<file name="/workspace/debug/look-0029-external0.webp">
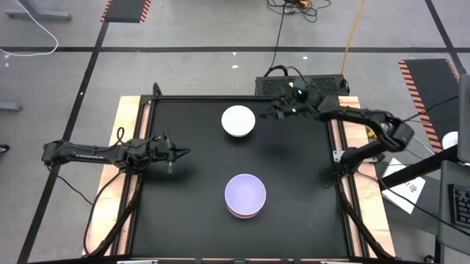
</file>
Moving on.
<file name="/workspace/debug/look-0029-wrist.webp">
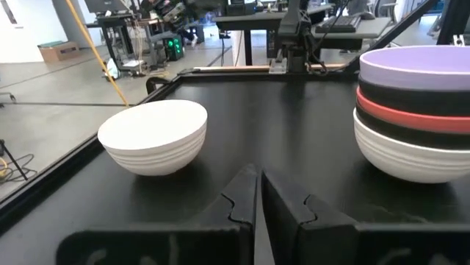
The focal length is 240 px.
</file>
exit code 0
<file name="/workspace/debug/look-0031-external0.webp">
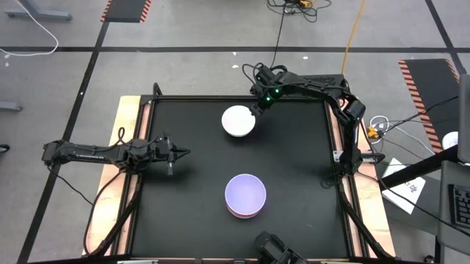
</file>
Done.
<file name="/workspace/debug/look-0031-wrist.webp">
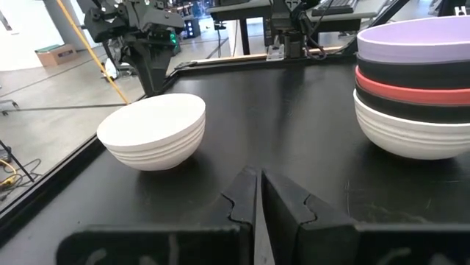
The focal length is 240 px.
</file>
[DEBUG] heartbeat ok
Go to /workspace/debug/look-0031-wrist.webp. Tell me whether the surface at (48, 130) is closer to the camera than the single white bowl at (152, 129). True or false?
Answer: False.
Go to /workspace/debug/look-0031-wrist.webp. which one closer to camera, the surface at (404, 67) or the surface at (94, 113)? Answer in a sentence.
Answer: I'd say the surface at (404, 67).
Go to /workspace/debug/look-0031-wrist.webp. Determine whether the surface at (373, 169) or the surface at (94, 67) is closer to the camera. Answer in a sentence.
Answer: The surface at (373, 169) is the nearer one.
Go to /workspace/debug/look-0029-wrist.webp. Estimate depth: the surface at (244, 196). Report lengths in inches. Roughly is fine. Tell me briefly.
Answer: Around 3 inches.
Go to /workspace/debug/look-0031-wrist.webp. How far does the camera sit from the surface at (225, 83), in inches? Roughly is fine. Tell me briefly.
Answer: Roughly 25 inches from the viewpoint.
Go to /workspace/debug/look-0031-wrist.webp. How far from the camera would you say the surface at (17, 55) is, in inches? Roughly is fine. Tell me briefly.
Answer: Close to 199 inches.
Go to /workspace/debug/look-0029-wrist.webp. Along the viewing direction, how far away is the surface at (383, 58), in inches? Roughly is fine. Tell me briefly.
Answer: Approximately 13 inches.
